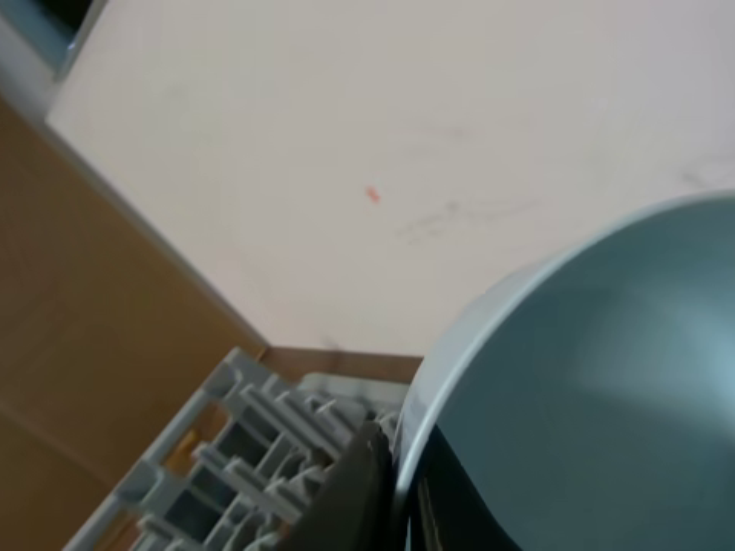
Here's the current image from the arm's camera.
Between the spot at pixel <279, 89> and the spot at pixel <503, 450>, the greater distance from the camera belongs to the spot at pixel <279, 89>.
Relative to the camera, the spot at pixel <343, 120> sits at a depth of 283mm.
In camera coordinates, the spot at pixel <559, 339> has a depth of 118mm.
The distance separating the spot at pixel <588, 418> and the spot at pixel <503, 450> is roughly 25mm.
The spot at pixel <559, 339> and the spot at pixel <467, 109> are 147mm apart.
